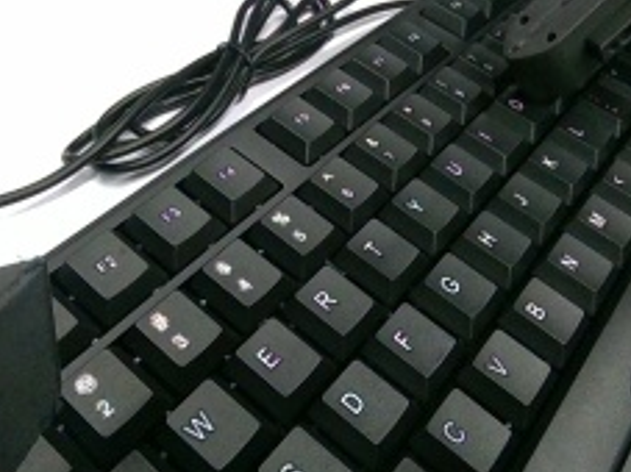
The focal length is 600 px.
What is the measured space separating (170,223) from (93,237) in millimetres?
18

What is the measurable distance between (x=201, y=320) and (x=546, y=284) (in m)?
0.081

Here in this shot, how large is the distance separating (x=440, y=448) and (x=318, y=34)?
15.1 centimetres

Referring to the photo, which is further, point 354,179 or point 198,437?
point 354,179

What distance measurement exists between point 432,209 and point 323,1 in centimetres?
11.7

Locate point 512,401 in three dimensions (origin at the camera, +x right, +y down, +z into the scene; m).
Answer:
(0.041, 0.034, 0.126)

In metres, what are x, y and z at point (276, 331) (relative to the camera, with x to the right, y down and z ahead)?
(-0.008, 0.020, 0.125)

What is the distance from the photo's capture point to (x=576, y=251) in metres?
0.153

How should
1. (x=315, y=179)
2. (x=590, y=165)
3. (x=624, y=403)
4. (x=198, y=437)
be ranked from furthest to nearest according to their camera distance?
(x=590, y=165), (x=315, y=179), (x=624, y=403), (x=198, y=437)

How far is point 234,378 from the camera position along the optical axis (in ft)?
0.398

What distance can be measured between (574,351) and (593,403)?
1.4 cm

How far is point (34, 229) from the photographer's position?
0.511ft

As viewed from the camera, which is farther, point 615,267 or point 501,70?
point 501,70

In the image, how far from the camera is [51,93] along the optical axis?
18.7cm

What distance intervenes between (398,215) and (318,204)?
2.0 cm

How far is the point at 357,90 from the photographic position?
175 mm

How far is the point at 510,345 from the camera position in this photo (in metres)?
0.133

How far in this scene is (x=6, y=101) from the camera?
0.182m

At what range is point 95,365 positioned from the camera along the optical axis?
0.375 ft

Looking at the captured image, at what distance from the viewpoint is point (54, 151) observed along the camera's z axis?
17.3 centimetres

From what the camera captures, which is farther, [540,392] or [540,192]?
[540,192]

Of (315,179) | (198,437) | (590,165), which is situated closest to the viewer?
(198,437)

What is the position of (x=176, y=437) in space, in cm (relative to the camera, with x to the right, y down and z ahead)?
(-2.6, 3.7, 11.0)
